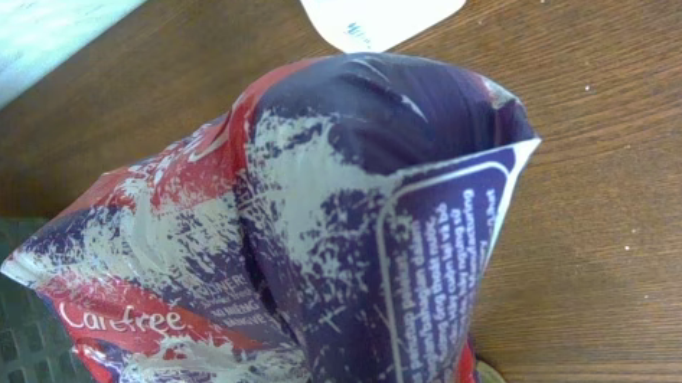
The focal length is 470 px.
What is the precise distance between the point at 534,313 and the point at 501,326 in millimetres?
25

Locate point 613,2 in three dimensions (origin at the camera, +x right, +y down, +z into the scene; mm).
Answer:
(158, -110, 267)

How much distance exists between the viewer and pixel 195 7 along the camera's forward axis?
43.9cm

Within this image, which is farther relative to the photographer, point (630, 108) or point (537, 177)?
point (537, 177)

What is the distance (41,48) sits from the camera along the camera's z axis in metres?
0.517

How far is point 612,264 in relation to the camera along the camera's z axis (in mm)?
276

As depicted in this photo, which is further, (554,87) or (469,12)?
(469,12)

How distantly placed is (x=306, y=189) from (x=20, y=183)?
0.702 m

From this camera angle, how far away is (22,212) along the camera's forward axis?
0.631 meters

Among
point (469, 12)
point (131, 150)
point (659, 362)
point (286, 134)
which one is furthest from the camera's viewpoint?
point (131, 150)

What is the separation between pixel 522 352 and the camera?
30.7 centimetres

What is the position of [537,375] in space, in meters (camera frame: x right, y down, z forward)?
(0.133, 0.124, 0.304)

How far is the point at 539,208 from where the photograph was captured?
0.970 ft

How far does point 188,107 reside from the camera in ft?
1.493

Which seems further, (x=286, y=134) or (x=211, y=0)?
(x=211, y=0)

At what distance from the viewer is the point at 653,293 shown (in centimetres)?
26.5

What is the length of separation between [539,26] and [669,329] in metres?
0.198

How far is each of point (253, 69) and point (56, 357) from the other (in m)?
0.339

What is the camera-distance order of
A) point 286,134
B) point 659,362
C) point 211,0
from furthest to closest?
point 211,0 → point 659,362 → point 286,134

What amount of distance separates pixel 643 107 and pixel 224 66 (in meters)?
0.329

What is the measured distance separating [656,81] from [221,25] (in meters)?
0.340

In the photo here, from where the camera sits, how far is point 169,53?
1.515 feet

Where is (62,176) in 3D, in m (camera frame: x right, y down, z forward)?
(-0.334, -0.018, 0.576)
